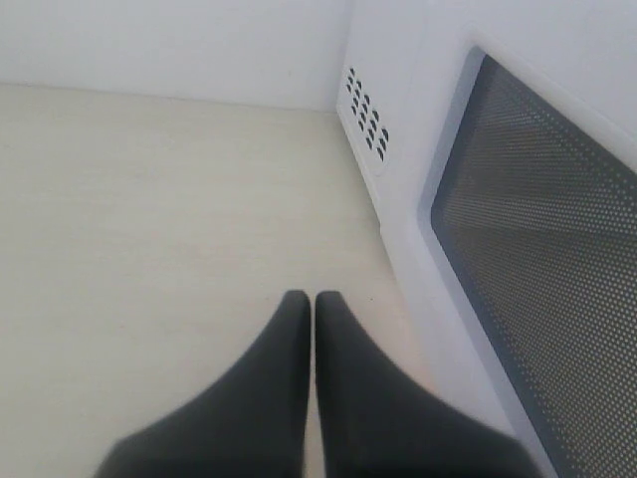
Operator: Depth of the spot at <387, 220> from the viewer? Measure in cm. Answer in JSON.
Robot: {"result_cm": 46.1}
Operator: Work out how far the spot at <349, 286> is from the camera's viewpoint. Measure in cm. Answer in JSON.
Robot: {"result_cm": 40.6}
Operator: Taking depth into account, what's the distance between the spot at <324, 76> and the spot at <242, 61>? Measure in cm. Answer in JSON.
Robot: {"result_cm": 11.0}
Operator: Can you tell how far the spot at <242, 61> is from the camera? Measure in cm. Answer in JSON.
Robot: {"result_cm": 63.5}
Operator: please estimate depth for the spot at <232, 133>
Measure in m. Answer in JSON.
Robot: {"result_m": 0.605}
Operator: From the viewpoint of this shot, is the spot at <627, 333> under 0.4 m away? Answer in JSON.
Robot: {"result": true}
